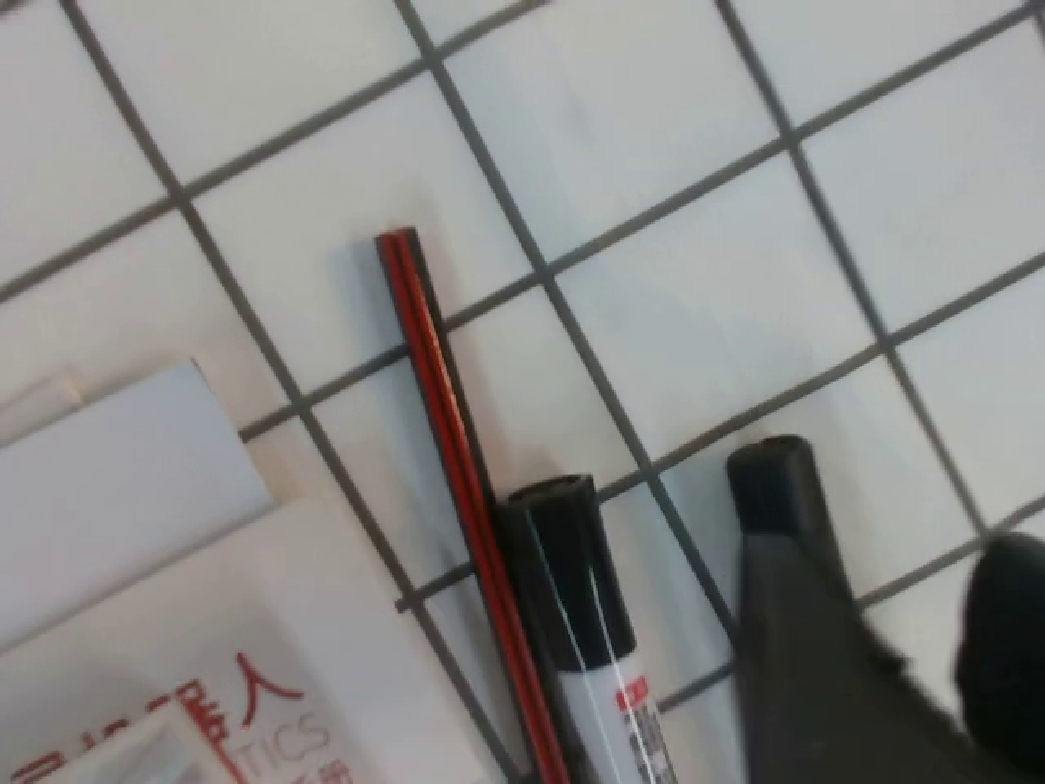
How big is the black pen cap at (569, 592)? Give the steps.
Actual span: about 3.2 cm
Edges: (540, 483), (589, 668)
Apparent span = sqrt((589 - 540)^2 + (668 - 483)^2) = 191 px
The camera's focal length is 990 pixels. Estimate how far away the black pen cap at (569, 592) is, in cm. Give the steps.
Depth = focal length * actual span / apparent span = 990 * 3.2 / 191 = 16.6 cm
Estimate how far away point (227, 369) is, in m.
0.17
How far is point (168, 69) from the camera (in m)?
0.17
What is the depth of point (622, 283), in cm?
17.3
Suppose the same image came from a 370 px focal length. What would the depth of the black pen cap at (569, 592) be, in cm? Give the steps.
Depth = focal length * actual span / apparent span = 370 * 3.2 / 191 = 6.2 cm
